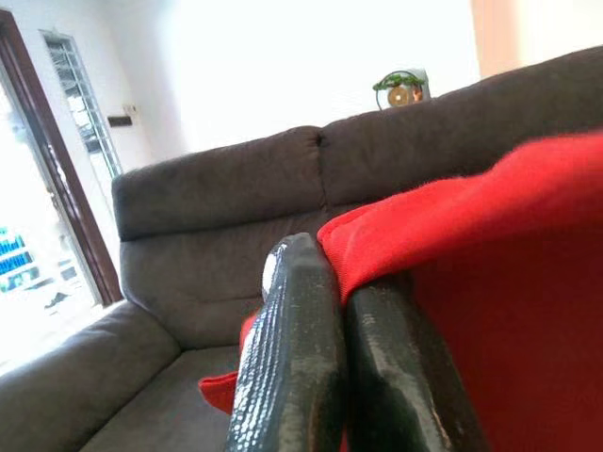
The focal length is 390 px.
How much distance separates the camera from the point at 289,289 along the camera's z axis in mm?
64

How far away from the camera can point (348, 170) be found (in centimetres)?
86.4

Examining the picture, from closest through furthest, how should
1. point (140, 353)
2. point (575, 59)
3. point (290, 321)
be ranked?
point (290, 321) < point (575, 59) < point (140, 353)

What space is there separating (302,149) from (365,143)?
15.2 cm

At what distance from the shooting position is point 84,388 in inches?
32.43

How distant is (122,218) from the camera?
110.6 centimetres

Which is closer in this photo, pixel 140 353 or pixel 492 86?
pixel 492 86

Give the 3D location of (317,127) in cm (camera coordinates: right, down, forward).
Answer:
(3.7, -23.9, 93.7)

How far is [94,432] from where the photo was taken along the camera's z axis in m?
0.79

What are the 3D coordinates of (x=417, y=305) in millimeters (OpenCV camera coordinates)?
(19, 13, 62)

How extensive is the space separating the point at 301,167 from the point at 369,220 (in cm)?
83.9

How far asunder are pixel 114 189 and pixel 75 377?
528mm

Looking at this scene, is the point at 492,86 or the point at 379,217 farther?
the point at 492,86

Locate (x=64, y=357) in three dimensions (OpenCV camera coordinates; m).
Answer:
(-0.547, 0.307, 0.873)

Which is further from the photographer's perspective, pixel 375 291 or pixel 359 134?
pixel 359 134

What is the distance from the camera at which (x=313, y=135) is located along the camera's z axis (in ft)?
3.01

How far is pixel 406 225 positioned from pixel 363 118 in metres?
0.84

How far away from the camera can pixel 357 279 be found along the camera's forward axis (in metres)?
0.07

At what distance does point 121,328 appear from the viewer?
98.3cm

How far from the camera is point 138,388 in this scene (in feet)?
2.90

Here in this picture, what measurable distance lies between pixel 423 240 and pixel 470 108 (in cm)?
82.7

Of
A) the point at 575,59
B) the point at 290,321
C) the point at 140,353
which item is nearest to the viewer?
the point at 290,321
